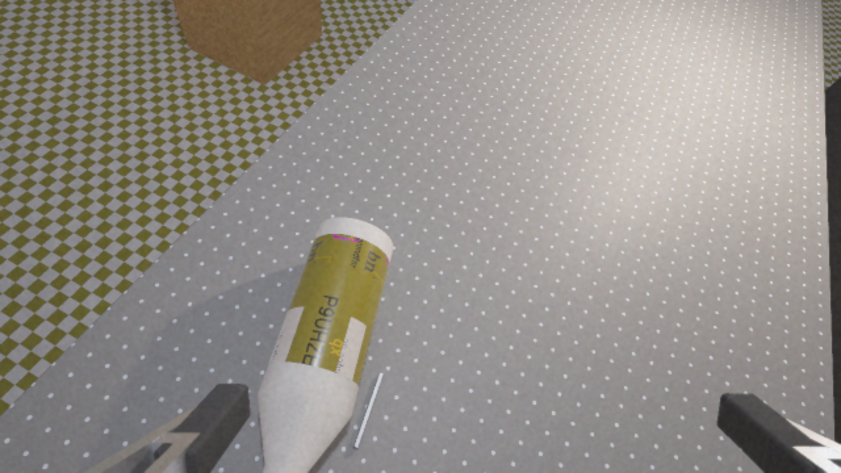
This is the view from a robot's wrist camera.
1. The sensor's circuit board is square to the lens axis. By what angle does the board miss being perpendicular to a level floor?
Around 58 deg.
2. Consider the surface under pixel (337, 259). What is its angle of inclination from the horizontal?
Around 8 deg.
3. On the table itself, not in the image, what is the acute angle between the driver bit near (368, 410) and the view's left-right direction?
Around 73 deg.
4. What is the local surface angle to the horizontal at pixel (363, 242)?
Around 19 deg.
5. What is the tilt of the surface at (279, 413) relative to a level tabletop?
Around 35 deg.
